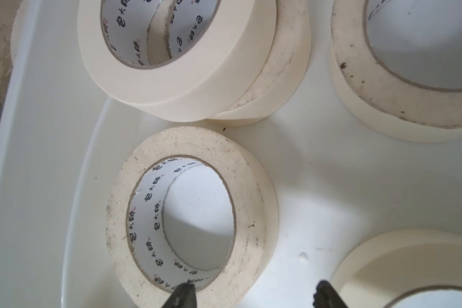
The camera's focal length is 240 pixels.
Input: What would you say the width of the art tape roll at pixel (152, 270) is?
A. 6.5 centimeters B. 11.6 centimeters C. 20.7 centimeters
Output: B
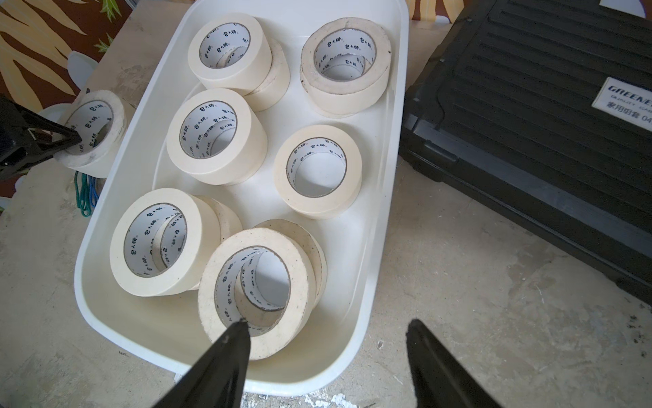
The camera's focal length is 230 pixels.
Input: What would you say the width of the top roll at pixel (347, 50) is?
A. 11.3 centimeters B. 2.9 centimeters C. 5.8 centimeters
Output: A
